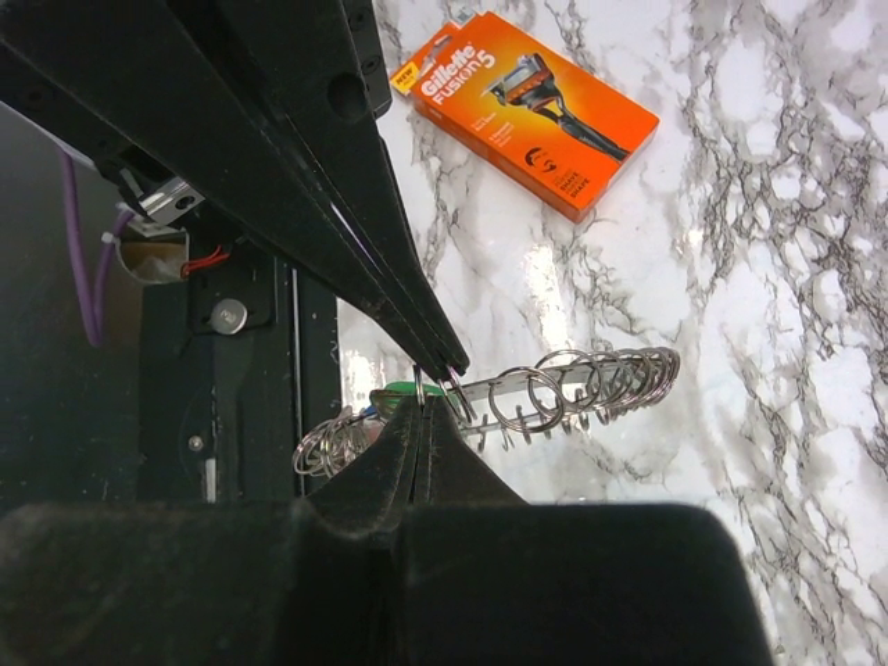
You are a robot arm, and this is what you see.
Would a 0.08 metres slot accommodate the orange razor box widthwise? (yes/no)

No

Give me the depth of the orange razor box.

Around 0.43 metres.

